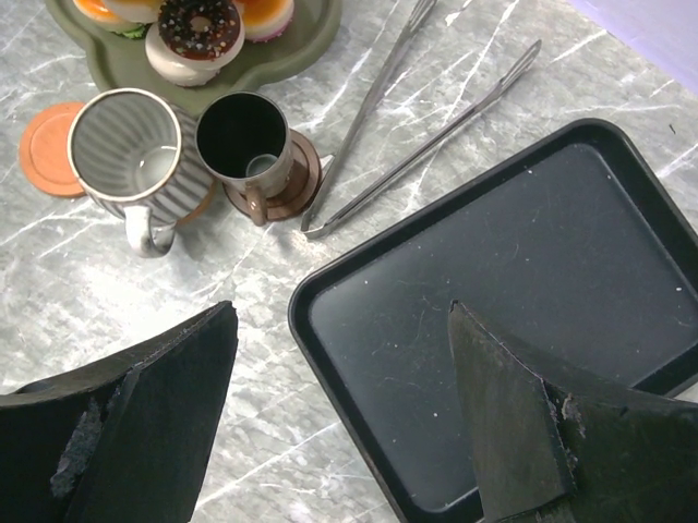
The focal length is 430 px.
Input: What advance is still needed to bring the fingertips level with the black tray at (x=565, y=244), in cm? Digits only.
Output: 18.0
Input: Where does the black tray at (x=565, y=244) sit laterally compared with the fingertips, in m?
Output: 0.193 to the right
